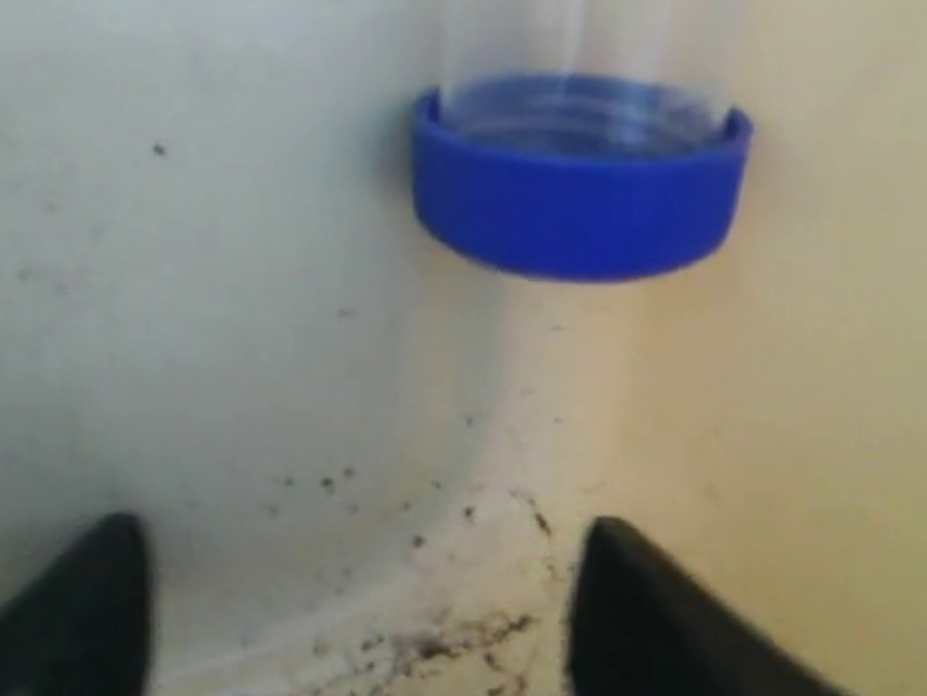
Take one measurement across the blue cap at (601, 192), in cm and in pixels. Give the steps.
Physical size ≈ 3.3 cm
Endpoints: (412, 180), (737, 201)
Size in the image = √((737 − 412)² + (201 − 180)²) = 326 px
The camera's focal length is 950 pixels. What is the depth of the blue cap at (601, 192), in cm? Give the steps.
Distance from the camera = focal length × physical size ÷ size in the image = 950 × 3.3 ÷ 326 = 9.6 cm
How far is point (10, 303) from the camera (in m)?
0.099
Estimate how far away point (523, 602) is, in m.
0.147
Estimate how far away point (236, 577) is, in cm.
13.1
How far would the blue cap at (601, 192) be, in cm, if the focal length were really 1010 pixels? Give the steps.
Distance from the camera = focal length × physical size ÷ size in the image = 1010 × 3.3 ÷ 326 = 10.2 cm
